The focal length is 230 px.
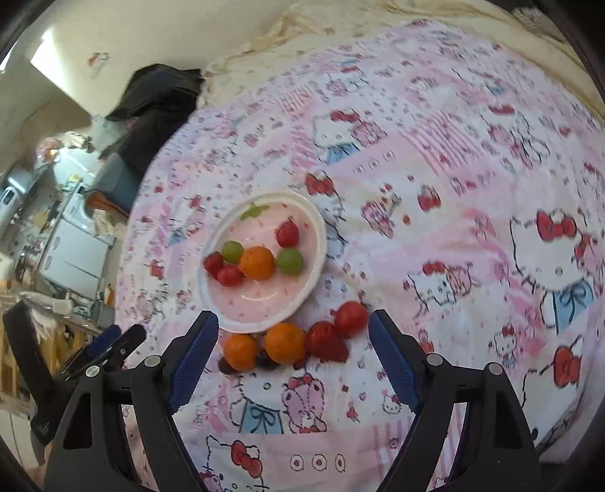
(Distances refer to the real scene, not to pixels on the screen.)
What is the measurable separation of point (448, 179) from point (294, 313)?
0.746 feet

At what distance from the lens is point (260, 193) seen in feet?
1.091

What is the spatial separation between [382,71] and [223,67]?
1.113 meters

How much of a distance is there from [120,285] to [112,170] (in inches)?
13.64

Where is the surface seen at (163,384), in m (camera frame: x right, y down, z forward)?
(-0.045, 0.046, 0.062)

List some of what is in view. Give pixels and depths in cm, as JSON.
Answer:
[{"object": "red tomato", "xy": [351, 319], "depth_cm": 19.8}, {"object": "strawberry", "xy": [326, 341], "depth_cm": 19.6}, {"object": "white plate", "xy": [318, 265], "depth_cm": 24.3}]

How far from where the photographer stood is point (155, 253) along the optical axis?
396mm

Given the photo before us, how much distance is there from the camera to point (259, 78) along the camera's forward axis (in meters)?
0.711

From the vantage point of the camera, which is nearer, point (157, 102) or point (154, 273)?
point (154, 273)

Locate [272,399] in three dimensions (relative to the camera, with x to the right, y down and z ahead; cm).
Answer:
(-2.0, 14.6, 19.8)

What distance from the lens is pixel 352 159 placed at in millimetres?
287

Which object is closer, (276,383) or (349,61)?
(276,383)

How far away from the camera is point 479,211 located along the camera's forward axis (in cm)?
17.7

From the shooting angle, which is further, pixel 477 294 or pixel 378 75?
pixel 378 75

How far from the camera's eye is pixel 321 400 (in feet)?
0.596

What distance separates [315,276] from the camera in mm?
238

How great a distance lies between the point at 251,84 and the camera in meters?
0.718

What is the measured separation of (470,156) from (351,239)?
0.183 meters
